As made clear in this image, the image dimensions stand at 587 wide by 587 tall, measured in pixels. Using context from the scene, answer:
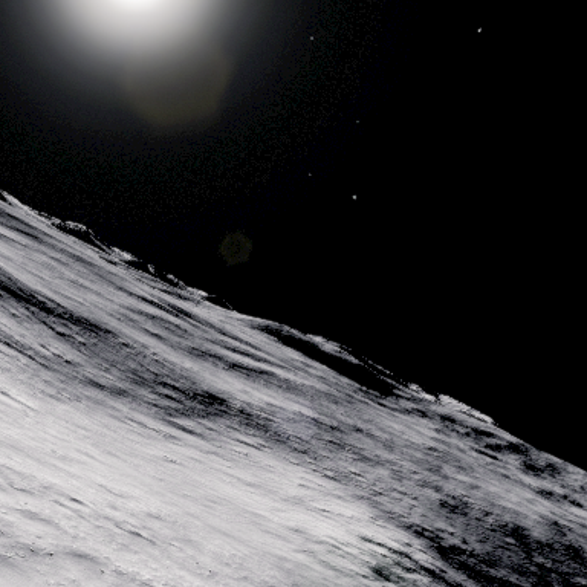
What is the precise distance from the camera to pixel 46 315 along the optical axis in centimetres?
3846

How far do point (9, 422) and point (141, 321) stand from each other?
54.9 m

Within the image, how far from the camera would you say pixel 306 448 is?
4120 cm

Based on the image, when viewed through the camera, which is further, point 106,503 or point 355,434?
point 355,434

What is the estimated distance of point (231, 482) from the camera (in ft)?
73.1

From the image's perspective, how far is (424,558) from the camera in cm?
2685

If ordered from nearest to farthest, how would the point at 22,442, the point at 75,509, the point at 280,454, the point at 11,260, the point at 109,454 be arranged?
1. the point at 75,509
2. the point at 22,442
3. the point at 109,454
4. the point at 280,454
5. the point at 11,260

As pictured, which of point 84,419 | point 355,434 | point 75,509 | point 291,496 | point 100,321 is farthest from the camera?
point 355,434

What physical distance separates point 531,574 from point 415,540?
15.5 m

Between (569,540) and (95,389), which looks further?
(569,540)

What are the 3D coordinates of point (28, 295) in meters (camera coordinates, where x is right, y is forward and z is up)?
(-22.85, 40.51, -0.35)

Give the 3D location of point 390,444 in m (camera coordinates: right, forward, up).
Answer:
(12.63, 64.74, -20.28)

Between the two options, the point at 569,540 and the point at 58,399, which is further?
the point at 569,540

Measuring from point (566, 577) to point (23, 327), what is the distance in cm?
4834

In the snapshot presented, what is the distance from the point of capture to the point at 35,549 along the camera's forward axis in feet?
20.8

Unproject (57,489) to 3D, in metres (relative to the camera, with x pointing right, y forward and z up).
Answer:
(-4.79, 9.34, -4.00)

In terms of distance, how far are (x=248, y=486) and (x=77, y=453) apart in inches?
441

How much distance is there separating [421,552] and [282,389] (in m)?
43.5

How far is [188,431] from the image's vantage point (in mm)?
29841

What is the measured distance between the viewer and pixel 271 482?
26.7 metres

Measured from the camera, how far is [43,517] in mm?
7520

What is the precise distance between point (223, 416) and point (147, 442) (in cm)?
1655

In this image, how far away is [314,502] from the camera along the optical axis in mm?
26568
